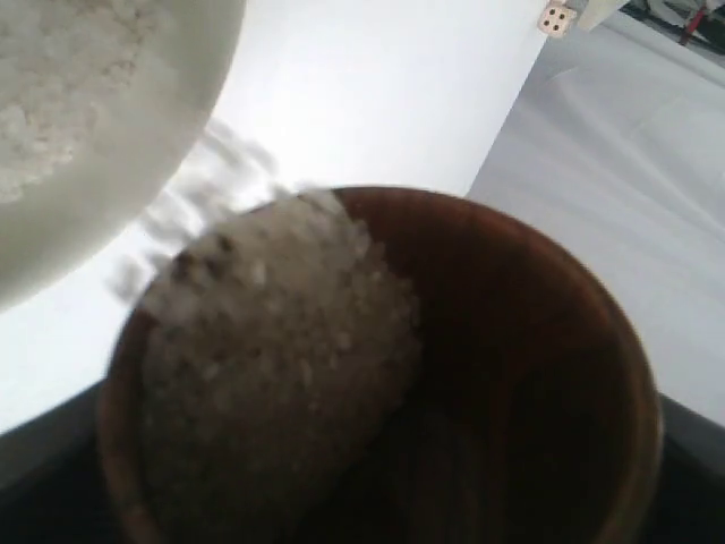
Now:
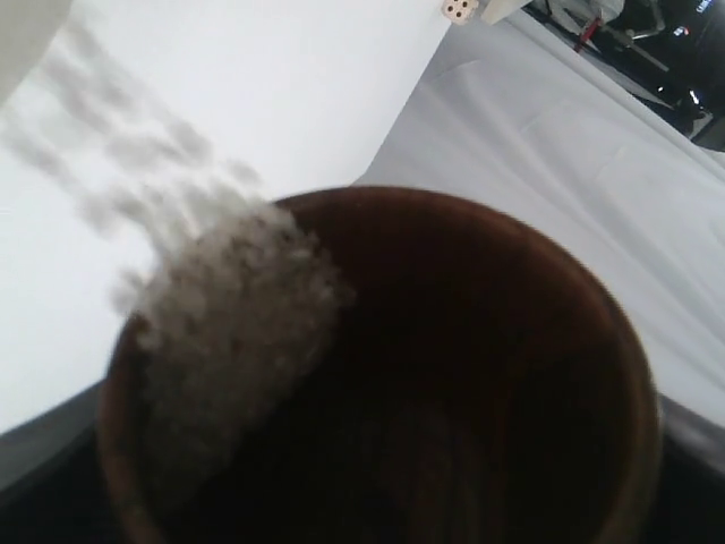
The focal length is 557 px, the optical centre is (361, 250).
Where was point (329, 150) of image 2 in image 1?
[431, 176]
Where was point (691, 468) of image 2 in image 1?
on the gripper
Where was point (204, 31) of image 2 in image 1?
[318, 82]
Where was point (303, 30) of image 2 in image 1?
[405, 67]
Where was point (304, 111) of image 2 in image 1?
[407, 143]
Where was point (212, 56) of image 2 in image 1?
[325, 104]
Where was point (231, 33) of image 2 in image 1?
[341, 80]
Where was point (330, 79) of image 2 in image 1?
[431, 109]
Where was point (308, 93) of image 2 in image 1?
[411, 125]
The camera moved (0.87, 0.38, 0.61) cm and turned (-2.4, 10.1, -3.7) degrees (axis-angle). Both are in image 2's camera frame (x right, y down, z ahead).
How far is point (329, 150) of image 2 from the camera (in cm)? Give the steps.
In image 1: (431, 176)
Lens distortion: small
Corrected for the turn = (431, 176) rotated by (2.4, -10.1, 3.7) degrees = (338, 154)
Parallax in x = 338 - 329 = 9 px, too small to triangulate
Estimated depth ≈ 55.2 cm
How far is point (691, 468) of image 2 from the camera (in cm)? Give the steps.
In image 1: it moves with the camera, so can't triangulate
Estimated depth ≈ 7.0 cm
